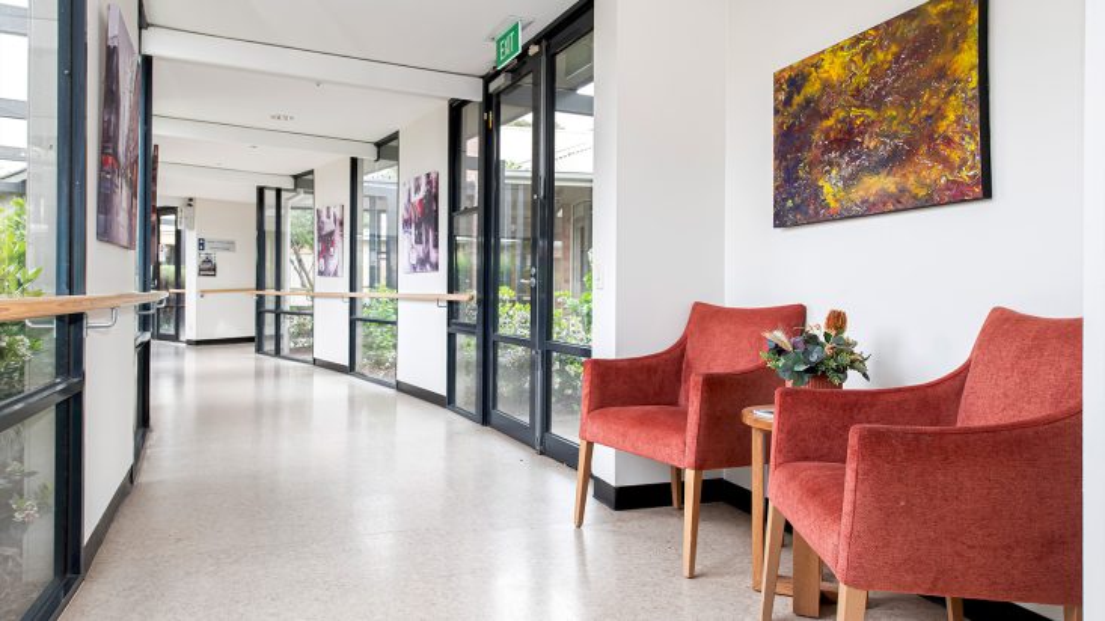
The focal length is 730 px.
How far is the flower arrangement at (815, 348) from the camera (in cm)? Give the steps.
Edges: (760, 355), (869, 356)
Actual span ≈ 37.0 cm
Span in pixels = √((869 − 760)² + (356 − 355)²) = 109 px
Distance = focal length × actual span ÷ span in pixels = 730 × 37.0 ÷ 109 = 247.8 cm
